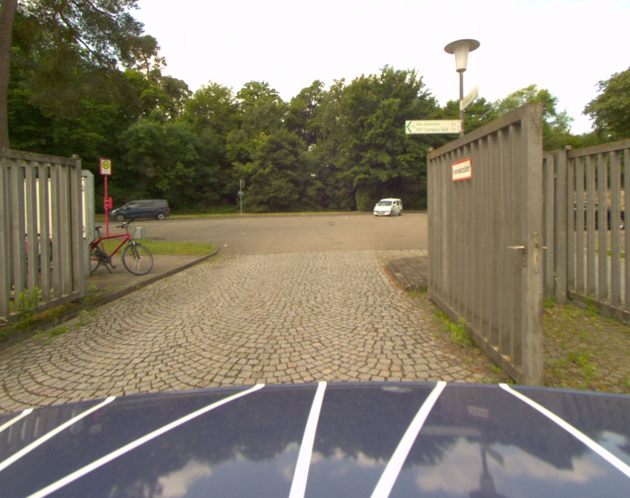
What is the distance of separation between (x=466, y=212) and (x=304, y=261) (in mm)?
7042

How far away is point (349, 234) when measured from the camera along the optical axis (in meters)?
17.2

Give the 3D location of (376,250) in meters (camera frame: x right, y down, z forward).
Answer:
(2.10, 0.02, 12.01)

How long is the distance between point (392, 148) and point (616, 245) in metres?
39.4

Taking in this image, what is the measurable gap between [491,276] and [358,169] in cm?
4157

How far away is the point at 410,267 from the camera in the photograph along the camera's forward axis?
8.13 m

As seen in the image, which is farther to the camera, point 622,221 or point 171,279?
point 171,279

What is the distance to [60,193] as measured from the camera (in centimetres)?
509

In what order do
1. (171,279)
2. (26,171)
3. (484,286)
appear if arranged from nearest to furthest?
(484,286)
(26,171)
(171,279)

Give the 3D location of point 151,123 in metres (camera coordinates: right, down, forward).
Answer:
(-17.36, -13.31, 36.45)

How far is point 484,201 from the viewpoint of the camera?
318 centimetres

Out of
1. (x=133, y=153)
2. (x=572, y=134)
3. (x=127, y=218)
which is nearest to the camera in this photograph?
(x=127, y=218)

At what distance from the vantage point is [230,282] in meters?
8.14

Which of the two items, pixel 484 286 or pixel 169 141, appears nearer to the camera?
pixel 484 286

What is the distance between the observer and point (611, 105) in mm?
35599

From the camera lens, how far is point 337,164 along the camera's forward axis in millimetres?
44784

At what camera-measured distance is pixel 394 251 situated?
37.8 ft

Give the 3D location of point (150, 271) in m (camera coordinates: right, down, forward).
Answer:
(-3.62, 0.47, 7.95)

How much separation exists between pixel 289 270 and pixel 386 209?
2767 cm

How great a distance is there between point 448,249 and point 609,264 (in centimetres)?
205

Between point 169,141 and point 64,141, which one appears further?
point 169,141

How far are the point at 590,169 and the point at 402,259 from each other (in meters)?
5.98

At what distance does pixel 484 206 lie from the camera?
3184 mm
